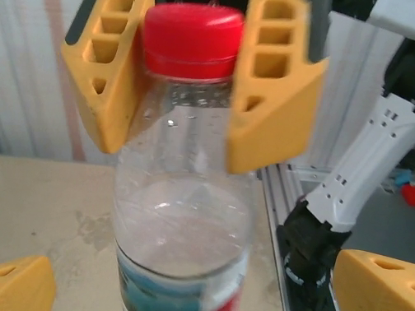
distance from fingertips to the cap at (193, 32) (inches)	2.7
